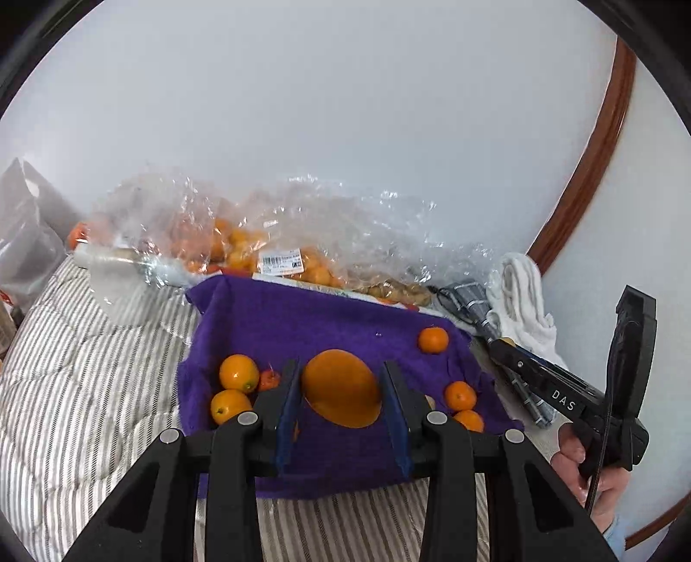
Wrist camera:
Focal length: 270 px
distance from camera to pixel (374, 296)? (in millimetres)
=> about 402 mm
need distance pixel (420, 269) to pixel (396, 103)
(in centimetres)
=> about 25.9 cm
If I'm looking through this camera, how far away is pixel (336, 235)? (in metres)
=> about 0.376 m
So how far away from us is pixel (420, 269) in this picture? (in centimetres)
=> about 38.5 cm
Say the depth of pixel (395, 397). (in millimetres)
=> about 91 mm
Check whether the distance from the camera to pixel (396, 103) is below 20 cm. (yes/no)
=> no
